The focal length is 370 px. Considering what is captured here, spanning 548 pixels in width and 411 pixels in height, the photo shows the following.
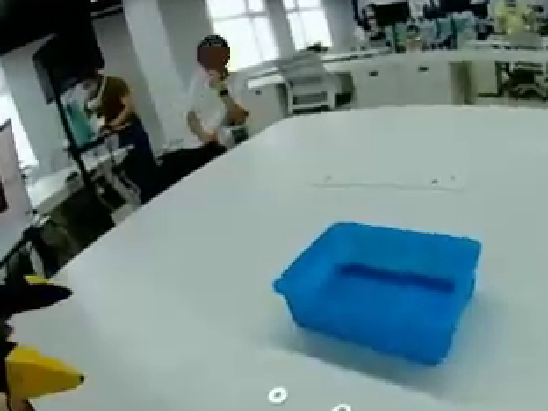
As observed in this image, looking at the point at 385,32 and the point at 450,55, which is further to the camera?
the point at 385,32

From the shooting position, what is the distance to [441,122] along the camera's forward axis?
2.550 feet

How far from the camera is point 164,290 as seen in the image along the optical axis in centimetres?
46.1

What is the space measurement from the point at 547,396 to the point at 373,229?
23.8 cm

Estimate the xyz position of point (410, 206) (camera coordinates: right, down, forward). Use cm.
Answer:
(18.3, -0.2, 48.1)

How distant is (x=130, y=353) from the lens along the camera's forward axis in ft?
1.206

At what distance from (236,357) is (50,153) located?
171.13 inches

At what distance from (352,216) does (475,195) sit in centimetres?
17.8

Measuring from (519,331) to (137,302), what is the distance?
43.8cm

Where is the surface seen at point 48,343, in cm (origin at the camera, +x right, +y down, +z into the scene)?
(-33.0, 17.6, 43.4)

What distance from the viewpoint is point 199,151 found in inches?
82.52

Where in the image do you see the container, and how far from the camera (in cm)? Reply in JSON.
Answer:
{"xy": [378, 287], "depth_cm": 34.9}

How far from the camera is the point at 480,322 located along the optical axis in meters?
0.275

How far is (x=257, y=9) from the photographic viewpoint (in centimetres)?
493.2

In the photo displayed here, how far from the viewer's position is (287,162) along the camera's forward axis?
2.503 feet

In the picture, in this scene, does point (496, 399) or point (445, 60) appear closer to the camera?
point (496, 399)

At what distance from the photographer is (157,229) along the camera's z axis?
648mm

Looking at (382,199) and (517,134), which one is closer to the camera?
(382,199)
